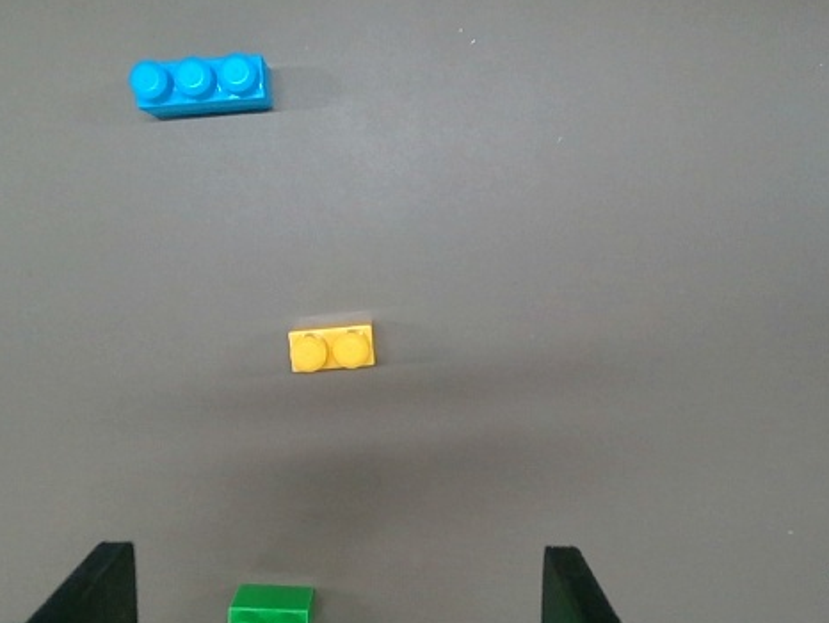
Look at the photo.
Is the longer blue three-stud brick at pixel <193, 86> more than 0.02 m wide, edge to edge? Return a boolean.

true

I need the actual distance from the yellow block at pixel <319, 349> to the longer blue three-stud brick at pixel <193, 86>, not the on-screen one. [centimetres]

about 20.9 cm

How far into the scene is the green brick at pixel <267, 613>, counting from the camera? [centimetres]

about 53.7 cm

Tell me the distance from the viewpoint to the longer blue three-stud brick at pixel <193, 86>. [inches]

about 19.2 in

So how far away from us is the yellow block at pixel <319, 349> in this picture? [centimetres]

about 51.0 cm

